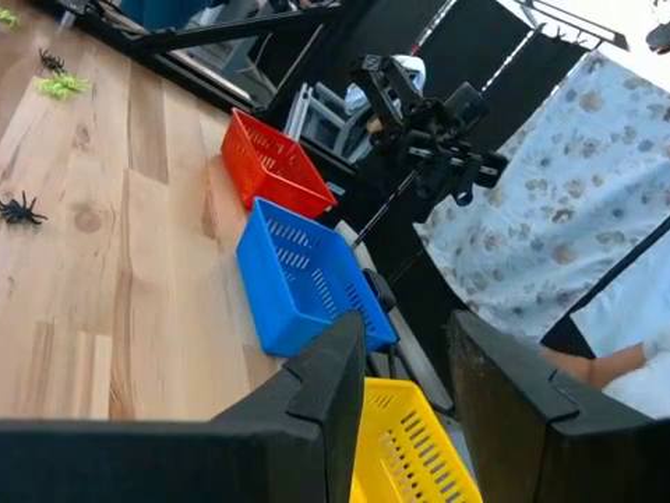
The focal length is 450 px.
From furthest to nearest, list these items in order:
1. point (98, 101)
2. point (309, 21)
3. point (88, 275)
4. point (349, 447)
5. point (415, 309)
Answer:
point (415, 309) → point (309, 21) → point (98, 101) → point (88, 275) → point (349, 447)

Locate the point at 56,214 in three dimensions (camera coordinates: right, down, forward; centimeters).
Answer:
(-20.0, -2.7, 34.0)

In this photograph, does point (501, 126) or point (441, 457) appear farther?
point (501, 126)

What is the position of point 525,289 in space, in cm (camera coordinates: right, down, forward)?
(79.5, 16.0, 182.7)

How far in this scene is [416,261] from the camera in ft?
8.69

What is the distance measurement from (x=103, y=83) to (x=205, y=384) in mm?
419

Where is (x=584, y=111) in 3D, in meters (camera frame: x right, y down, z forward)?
(1.000, -0.564, 1.738)

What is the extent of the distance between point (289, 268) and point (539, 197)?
1.63 metres

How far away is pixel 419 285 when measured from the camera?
260.4 centimetres

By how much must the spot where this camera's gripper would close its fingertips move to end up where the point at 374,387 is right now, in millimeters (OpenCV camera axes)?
(11, 79, 220)

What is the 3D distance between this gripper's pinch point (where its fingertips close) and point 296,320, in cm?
23.7

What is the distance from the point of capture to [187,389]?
11.60 inches

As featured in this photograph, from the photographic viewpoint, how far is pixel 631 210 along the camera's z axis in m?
1.53

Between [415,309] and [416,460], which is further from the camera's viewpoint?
[415,309]

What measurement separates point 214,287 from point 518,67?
2258 mm

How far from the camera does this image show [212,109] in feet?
2.38

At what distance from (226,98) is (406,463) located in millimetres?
627

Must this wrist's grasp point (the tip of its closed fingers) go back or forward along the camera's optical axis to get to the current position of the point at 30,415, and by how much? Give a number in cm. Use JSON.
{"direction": "forward", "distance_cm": 12.0}

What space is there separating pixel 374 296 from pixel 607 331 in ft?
3.06

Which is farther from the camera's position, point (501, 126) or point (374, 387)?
point (501, 126)

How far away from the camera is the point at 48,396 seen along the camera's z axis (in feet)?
0.79

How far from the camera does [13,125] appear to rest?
1.270 ft

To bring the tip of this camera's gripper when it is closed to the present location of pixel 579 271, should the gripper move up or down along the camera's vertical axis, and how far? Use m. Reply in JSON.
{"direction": "down", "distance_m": 0.056}

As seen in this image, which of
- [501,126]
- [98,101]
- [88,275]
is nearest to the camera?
[88,275]

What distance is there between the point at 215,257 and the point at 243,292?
0.04 m

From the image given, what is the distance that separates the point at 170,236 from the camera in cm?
40.5

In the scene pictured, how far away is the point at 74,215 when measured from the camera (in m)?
0.35
